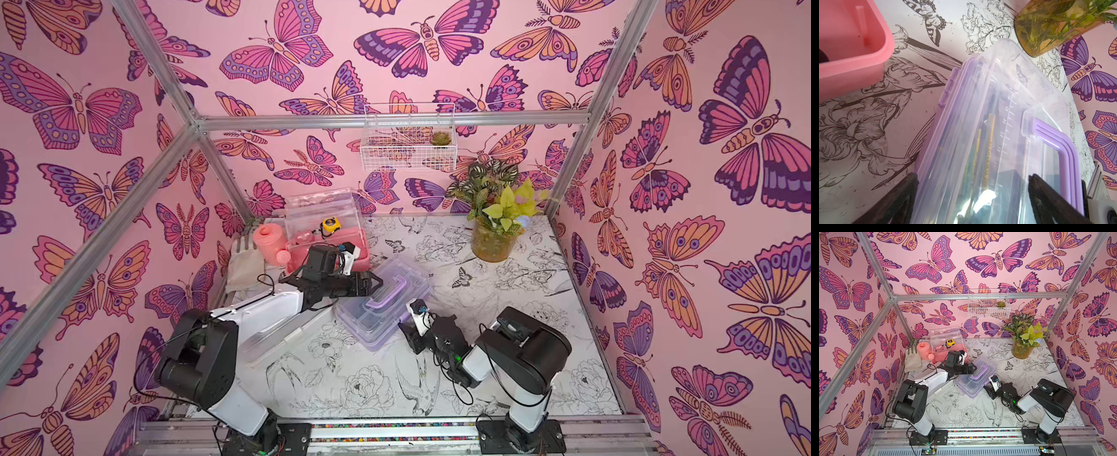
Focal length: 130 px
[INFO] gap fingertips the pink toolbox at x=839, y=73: 124 millimetres
